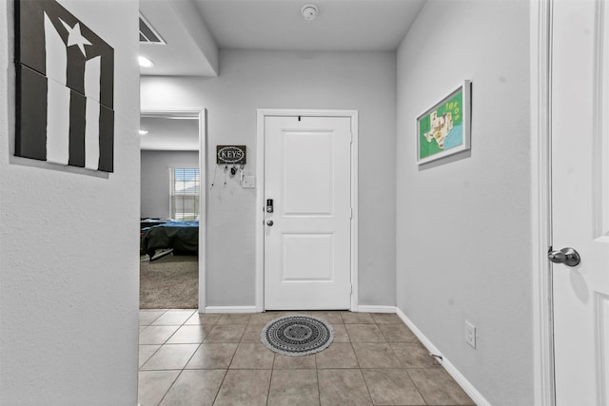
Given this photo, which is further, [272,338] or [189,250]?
[189,250]

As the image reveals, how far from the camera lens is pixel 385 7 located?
6.82 feet

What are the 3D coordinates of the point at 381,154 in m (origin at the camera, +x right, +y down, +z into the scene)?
(0.75, -0.47, 2.65)

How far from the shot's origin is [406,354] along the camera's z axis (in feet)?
6.25

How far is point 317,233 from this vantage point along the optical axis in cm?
267

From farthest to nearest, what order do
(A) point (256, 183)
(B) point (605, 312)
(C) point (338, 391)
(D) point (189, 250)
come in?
1. (D) point (189, 250)
2. (A) point (256, 183)
3. (C) point (338, 391)
4. (B) point (605, 312)

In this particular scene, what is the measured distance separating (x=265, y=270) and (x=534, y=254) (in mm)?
2069

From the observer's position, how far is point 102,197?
104 centimetres

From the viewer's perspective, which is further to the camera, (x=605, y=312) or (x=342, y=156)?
(x=342, y=156)

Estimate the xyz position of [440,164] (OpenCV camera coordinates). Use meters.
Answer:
(0.92, -0.26, 1.84)

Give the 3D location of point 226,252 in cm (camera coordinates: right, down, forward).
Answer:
(-75, 48, 261)

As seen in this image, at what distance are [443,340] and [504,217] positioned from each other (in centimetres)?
98

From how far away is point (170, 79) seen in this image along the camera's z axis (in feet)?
8.59

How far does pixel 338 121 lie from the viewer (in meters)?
2.65

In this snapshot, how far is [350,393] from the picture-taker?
1.53 m

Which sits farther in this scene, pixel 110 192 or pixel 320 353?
pixel 320 353

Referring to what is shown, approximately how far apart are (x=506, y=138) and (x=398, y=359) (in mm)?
1507

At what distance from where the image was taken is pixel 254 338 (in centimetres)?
212

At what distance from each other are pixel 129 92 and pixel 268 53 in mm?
1759

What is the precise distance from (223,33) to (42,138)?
6.85 ft

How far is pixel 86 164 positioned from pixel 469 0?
79.4 inches

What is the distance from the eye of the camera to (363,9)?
210cm

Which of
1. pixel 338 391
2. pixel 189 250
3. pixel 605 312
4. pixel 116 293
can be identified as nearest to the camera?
pixel 605 312
